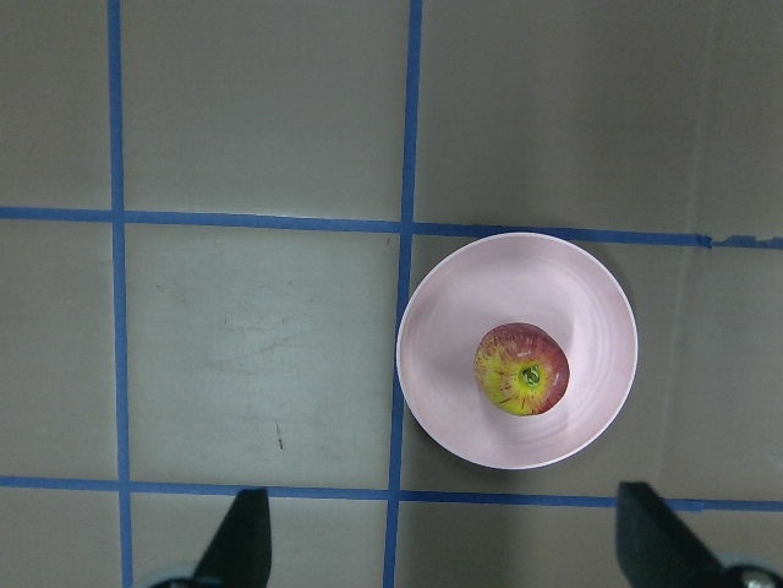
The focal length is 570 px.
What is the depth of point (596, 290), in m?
0.473
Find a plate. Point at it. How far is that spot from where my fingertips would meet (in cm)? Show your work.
Where the fingertips would meet: pixel (438, 499), depth ~ 16.0 cm
Plate: pixel (441, 354), depth ~ 48.9 cm
Forward = object depth - fingertip depth = 48.9 - 16.0 = 32.9 cm
Right of the fingertips ~ 2.6 cm
Down from the fingertips ~ -0.5 cm
Total distance = sqrt(forward**2 + right**2 + down**2) = sqrt(32.9**2 + 2.6**2 + (-0.5)**2) = 33.0 cm
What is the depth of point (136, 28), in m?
0.451
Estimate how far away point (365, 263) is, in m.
0.482
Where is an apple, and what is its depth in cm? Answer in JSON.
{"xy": [523, 370], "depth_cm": 42.0}
